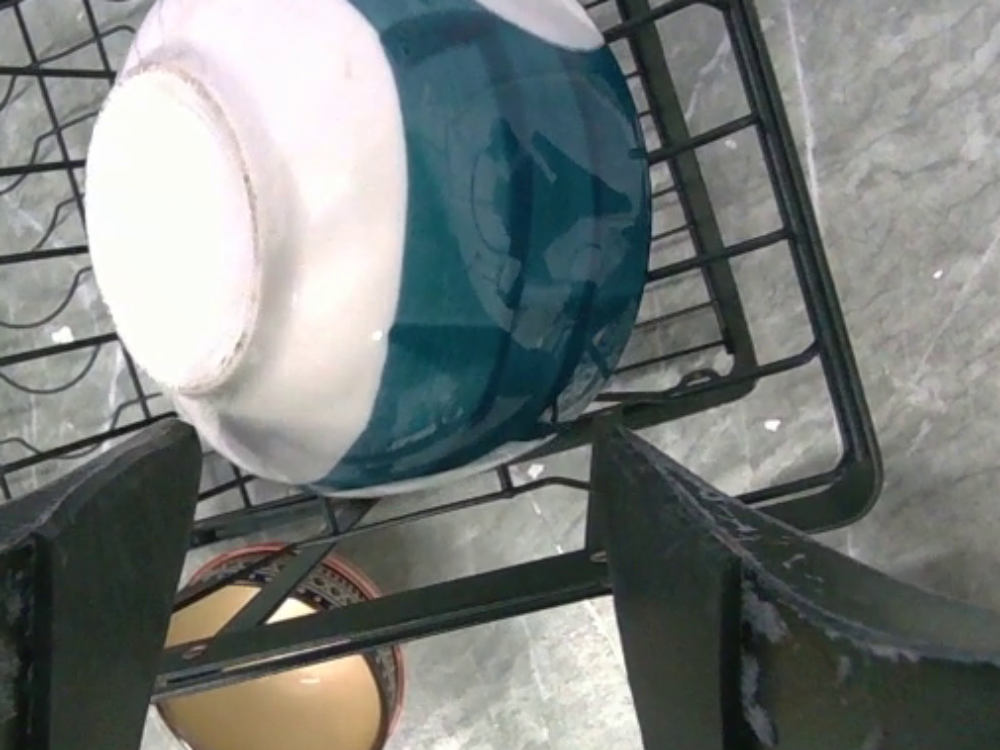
Looking down the gripper's axis, how far ahead of the tips is the brown bowl at (288, 729)?
A: 3 centimetres B: 4 centimetres C: 7 centimetres
A
Where does the brown bowl at (288, 729) sit laterally compared with the fingertips?
A: right 6 centimetres B: left 6 centimetres
B
